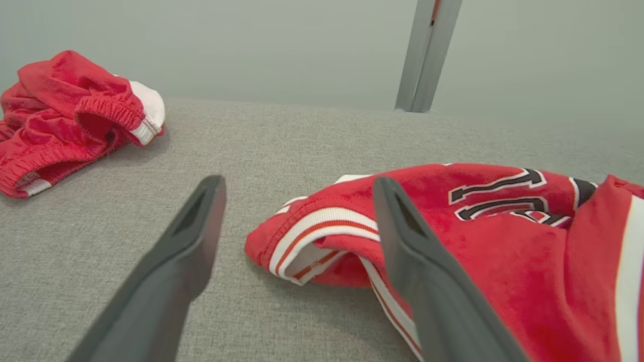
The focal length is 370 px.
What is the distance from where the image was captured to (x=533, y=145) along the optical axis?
40.7 cm

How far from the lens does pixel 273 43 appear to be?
2.259 feet

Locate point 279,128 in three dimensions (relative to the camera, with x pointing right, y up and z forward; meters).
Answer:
(-0.045, 0.055, 0.383)

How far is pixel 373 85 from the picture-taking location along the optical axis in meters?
0.74

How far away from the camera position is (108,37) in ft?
2.19

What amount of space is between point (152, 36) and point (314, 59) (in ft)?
1.04

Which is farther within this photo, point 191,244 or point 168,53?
point 168,53

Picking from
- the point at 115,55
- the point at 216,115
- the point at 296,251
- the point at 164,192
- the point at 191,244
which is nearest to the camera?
the point at 191,244

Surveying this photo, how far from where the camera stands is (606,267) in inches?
7.71

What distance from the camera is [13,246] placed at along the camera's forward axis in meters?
0.23

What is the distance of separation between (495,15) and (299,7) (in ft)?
1.16

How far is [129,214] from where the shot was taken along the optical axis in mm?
257

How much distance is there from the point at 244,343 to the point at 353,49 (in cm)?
61.9

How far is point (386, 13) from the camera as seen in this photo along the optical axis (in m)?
0.67

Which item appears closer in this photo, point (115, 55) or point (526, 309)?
point (526, 309)

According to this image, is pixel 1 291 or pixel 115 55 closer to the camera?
pixel 1 291

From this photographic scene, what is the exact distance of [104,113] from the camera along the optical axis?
0.27 m

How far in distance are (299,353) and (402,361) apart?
0.176ft

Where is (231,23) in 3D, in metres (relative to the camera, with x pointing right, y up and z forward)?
(-0.169, 0.296, 0.664)

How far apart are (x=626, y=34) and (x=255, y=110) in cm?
72.5

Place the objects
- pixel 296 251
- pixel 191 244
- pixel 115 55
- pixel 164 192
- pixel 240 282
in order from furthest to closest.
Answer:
pixel 115 55 → pixel 164 192 → pixel 240 282 → pixel 296 251 → pixel 191 244

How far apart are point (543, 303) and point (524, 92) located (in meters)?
0.69

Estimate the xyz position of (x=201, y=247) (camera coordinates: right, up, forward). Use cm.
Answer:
(-2.7, -1.5, 8.0)
